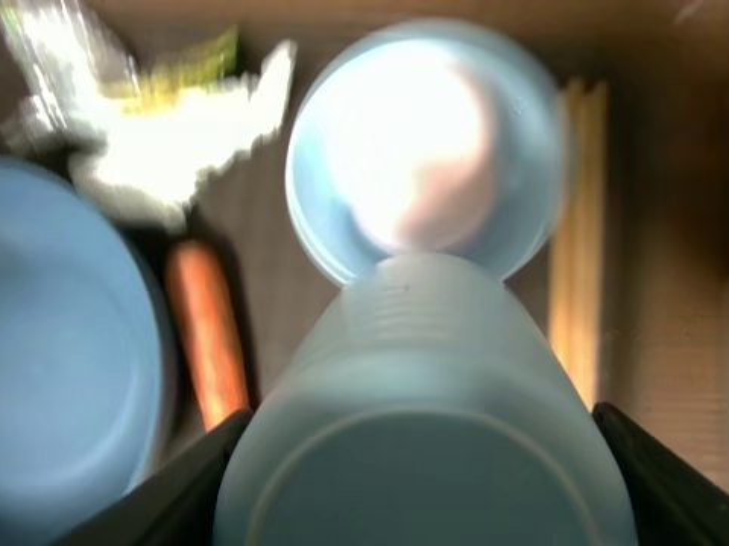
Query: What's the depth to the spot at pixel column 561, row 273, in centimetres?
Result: 23.9 centimeters.
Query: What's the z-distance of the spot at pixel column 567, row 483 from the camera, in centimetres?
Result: 7.0 centimeters.
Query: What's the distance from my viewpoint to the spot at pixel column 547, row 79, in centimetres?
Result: 25.5 centimeters.
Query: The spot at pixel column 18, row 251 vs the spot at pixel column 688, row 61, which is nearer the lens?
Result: The spot at pixel column 688, row 61.
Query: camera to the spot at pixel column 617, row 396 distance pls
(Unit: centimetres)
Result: 23.2 centimeters.
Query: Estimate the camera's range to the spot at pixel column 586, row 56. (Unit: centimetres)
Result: 25.4 centimeters.
